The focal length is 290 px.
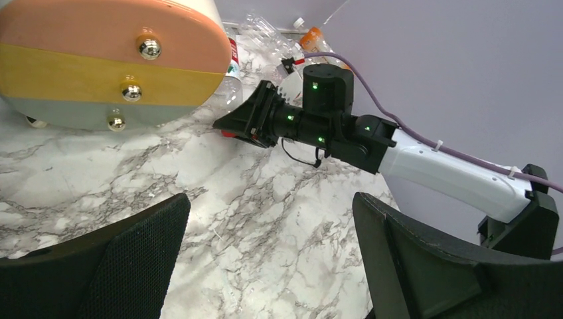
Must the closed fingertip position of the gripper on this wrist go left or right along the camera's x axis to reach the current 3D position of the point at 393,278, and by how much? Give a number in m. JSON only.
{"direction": "right", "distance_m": 0.045}

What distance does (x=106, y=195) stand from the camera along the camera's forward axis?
39.3 cm

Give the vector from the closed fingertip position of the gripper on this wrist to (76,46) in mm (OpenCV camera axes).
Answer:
(-178, -122, 105)

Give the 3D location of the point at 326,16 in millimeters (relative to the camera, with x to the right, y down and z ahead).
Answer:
(133, -453, 887)

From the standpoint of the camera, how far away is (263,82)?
1.570ft

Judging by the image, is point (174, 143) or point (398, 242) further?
point (174, 143)

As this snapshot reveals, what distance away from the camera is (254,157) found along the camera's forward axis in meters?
0.582

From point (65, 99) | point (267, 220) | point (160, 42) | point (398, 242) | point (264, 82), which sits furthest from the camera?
point (267, 220)

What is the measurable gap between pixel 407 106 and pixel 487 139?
0.709 ft

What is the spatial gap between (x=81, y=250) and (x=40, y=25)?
0.244 meters

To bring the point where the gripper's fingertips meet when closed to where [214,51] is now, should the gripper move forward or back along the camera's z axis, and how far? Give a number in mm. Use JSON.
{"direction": "forward", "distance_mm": 175}

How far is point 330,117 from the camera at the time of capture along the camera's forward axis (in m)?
0.424

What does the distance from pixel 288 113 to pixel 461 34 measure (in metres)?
0.540

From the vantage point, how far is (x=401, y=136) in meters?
0.406

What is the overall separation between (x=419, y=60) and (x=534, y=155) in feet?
1.157

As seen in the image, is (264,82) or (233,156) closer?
(264,82)

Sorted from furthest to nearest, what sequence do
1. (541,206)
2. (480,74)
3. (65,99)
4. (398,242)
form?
(480,74) > (541,206) > (65,99) > (398,242)

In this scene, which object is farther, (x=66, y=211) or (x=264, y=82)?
(x=264, y=82)

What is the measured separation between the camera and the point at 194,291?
41.8 centimetres

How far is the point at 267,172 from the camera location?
590mm

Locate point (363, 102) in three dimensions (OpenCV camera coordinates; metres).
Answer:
(0.247, -0.188, 0.894)

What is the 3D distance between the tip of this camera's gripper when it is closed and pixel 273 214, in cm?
42.0

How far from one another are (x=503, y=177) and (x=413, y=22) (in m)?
0.555

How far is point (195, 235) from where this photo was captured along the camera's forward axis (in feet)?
1.476

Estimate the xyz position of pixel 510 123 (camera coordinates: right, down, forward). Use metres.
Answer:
(0.537, -0.093, 0.674)

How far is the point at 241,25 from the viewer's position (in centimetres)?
69.0

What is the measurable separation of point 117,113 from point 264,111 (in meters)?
0.210
